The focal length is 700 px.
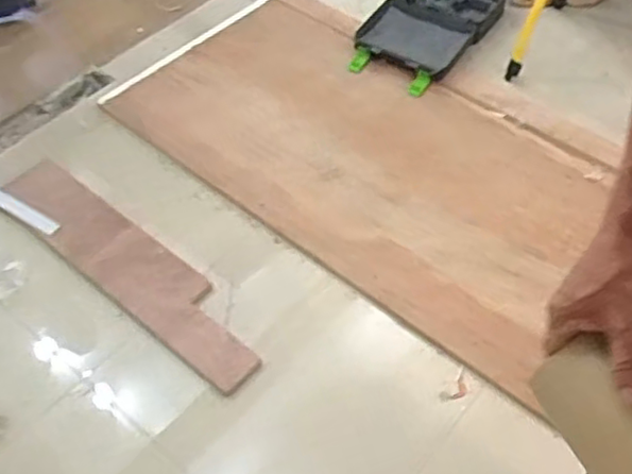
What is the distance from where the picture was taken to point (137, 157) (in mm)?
1641

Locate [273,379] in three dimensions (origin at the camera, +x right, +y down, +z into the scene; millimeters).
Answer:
(-77, 263, 1299)

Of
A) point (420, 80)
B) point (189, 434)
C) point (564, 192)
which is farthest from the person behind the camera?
point (420, 80)

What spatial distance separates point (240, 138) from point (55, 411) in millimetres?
731

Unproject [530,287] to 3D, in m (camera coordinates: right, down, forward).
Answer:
(0.416, 0.098, 1.331)

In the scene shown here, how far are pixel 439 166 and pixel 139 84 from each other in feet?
2.57

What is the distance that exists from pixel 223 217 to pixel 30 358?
1.537 feet

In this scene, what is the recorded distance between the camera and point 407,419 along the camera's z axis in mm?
1234

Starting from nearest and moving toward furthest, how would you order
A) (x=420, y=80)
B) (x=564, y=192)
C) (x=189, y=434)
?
(x=189, y=434)
(x=564, y=192)
(x=420, y=80)

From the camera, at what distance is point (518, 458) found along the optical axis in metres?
1.15

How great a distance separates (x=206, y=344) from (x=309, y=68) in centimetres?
80.3

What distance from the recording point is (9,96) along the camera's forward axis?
179.2 cm

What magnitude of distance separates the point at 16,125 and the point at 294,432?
103.6 cm

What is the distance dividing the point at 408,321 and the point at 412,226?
0.735 ft

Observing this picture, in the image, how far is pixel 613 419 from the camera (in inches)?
20.20

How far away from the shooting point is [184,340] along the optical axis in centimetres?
134.7

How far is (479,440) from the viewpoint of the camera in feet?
3.88

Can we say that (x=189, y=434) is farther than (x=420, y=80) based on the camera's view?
No

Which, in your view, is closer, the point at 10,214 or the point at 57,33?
the point at 10,214

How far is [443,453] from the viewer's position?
1.18m

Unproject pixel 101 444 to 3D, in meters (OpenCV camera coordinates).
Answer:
(-0.365, 0.355, 1.228)

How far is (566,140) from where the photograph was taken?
62.74 inches
